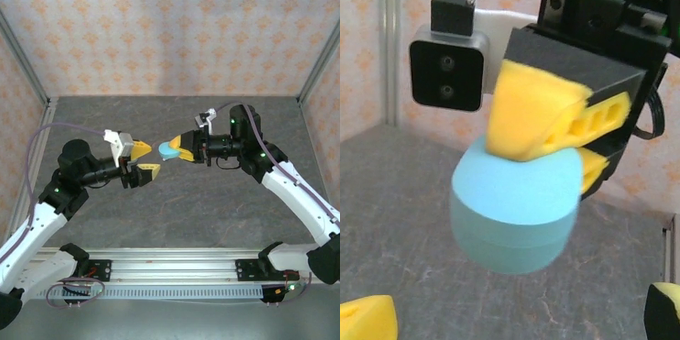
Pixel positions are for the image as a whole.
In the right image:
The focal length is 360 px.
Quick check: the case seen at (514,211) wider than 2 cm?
Yes
